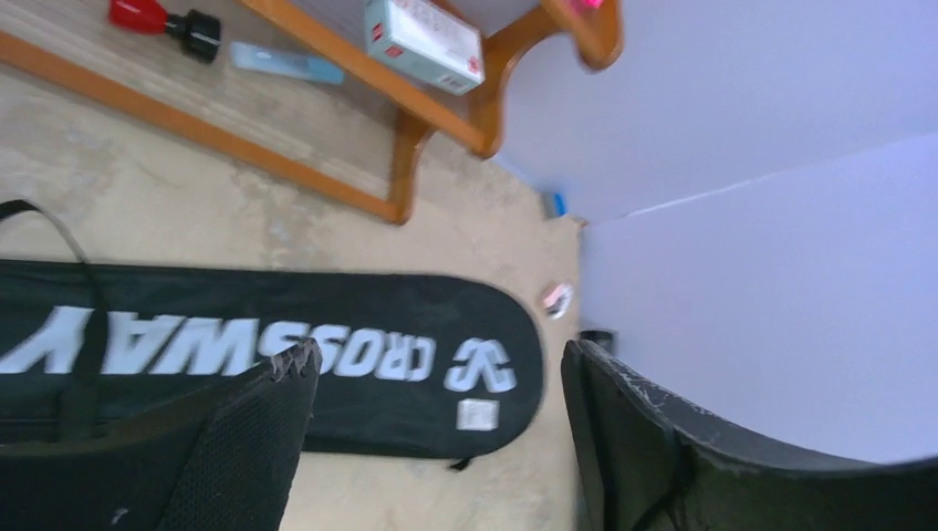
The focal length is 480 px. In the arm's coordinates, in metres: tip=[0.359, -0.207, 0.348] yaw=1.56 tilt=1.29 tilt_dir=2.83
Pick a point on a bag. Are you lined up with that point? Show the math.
Bag: pixel (333, 354)
Spot straight below the gripper: (151, 398)
Offset right in the image ≈ 0.136 m
Offset up in the image ≈ 0.047 m
Image right, in the arm's axes = (cos(yaw), sin(yaw)) = (cos(1.56), sin(1.56)) = (0.011, 1.000)
Image up, in the arm's axes = (-sin(yaw), cos(yaw)) = (-1.000, 0.011)
Move = offset right * image right + offset up * image up = 0.136 * (0.011, 1.000) + 0.047 * (-1.000, 0.011) = (-0.046, 0.137) m
Goal = tip + move = (0.359, -0.207) + (-0.046, 0.137) = (0.313, -0.070) m
Distance to move = sqrt((-0.046)^2 + 0.137^2) = 0.145 m
Lined up (within 0.02 m)? 0.145 >= 0.02, so no
